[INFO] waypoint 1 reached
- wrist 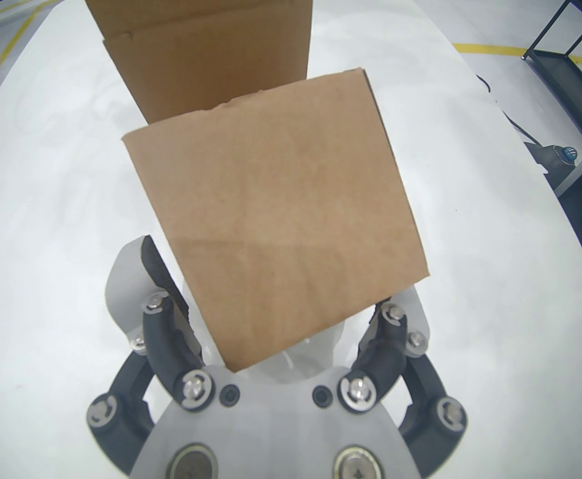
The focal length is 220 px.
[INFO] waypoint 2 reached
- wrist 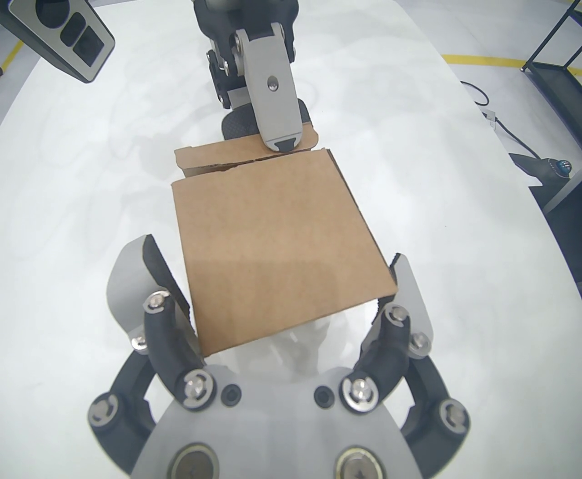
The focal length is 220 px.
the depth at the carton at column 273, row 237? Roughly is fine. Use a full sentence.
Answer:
The camera is 98 millimetres from the carton at column 273, row 237.
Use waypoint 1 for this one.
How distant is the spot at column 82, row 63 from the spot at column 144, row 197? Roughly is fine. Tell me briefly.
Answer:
approx 229 millimetres
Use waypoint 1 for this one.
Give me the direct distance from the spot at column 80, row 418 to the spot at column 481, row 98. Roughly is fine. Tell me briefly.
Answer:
It comes to 463 millimetres.
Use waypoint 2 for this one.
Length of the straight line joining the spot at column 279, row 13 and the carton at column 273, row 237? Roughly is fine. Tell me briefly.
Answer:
Just about 108 millimetres.
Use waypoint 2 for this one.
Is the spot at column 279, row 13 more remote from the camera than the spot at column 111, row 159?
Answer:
no
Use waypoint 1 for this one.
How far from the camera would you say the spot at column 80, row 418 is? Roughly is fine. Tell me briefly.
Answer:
I'd say 118 millimetres.
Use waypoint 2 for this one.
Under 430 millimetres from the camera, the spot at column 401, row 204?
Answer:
yes
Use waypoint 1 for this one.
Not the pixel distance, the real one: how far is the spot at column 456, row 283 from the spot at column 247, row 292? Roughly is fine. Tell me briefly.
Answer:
Roughly 161 millimetres in a straight line.
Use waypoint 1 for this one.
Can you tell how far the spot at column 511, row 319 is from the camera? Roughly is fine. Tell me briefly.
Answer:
144 millimetres or so.
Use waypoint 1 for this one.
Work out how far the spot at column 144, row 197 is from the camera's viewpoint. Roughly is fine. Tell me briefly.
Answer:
Around 173 millimetres.
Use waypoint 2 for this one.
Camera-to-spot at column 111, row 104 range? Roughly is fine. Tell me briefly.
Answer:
Approximately 236 millimetres.
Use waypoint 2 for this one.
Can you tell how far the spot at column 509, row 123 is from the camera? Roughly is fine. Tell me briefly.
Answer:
It's 1065 millimetres away.
